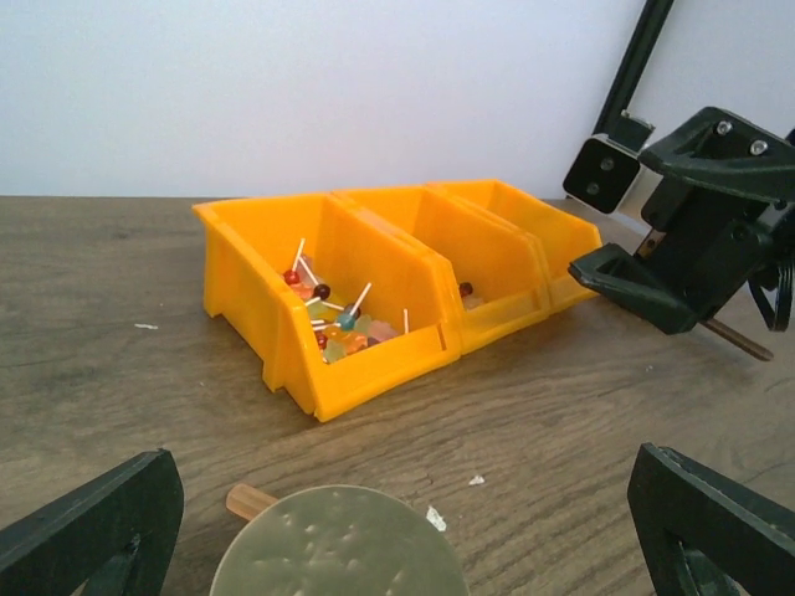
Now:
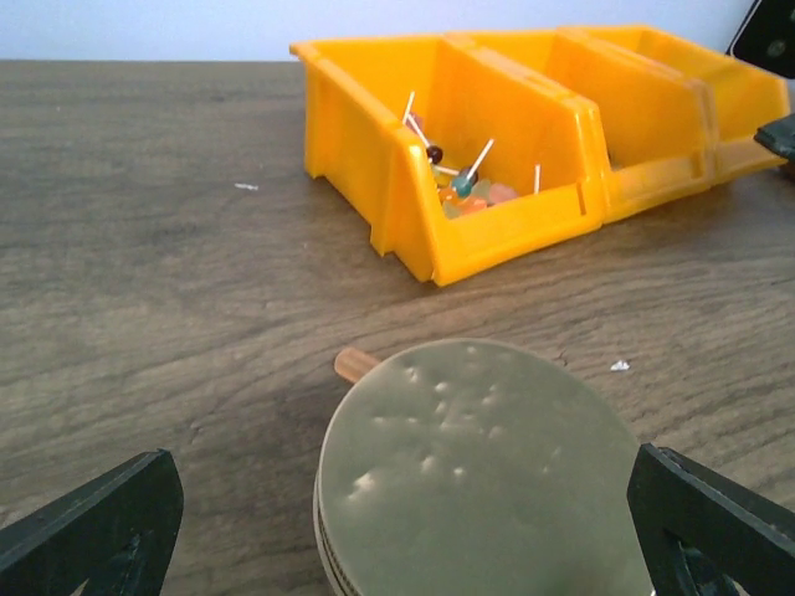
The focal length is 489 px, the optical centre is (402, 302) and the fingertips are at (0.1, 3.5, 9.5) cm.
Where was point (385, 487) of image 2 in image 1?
out of view
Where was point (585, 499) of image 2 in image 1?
out of view
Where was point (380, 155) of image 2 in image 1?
[270, 309]
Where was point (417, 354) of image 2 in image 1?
[292, 501]
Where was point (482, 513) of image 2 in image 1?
out of view
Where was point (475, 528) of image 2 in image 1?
out of view
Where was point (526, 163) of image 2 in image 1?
[399, 302]
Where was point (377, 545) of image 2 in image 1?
out of view
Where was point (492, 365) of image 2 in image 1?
[352, 507]
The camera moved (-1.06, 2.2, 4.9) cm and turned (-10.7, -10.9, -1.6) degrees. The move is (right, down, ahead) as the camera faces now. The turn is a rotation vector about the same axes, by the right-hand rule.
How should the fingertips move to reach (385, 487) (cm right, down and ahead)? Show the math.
In image 1: out of view, so can't triangulate
Estimated depth ≈ 11.0 cm
Right of the camera = (x − centre x) × depth ÷ focal length = (385 − 402) × 11.0 ÷ 489 = -0.4 cm
Down from the camera = (y − centre y) × depth ÷ focal length = (487 − 302) × 11.0 ÷ 489 = 4.2 cm
Offset = (right, down, depth) − fingertips = (-0.4, 4.2, 11.0) − (0.1, 3.5, 9.5) = (-0.5, 0.7, 1.5) cm
Between the fingers? maybe
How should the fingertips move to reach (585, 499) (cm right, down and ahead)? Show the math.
In image 1: out of view, so can't triangulate
Estimated depth ≈ 11.2 cm
Right of the camera = (x − centre x) × depth ÷ focal length = (585 − 402) × 11.2 ÷ 489 = 4.2 cm
Down from the camera = (y − centre y) × depth ÷ focal length = (499 − 302) × 11.2 ÷ 489 = 4.5 cm
Offset = (right, down, depth) − fingertips = (4.2, 4.5, 11.2) − (0.1, 3.5, 9.5) = (4.1, 1.0, 1.7) cm
Between the fingers? maybe
